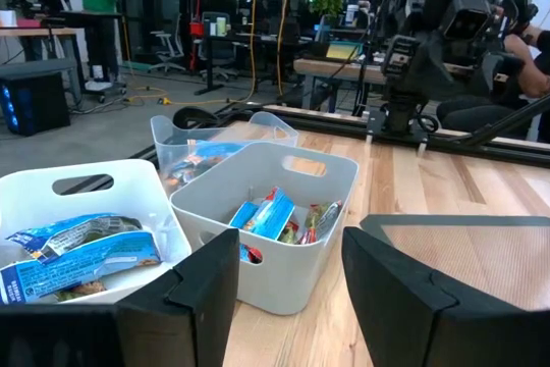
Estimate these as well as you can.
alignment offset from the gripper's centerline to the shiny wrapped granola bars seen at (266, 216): left: 0.8 cm, down: 9.6 cm
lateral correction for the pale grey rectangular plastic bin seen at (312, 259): right: 2.6 cm
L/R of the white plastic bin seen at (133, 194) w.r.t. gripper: left
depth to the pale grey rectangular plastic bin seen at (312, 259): 25.0 cm
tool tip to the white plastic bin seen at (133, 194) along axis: 24.1 cm
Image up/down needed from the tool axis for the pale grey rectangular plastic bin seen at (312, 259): down
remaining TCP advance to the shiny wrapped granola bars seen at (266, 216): 22.4 cm
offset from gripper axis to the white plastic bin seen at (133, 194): left: 15.4 cm, down: 7.7 cm
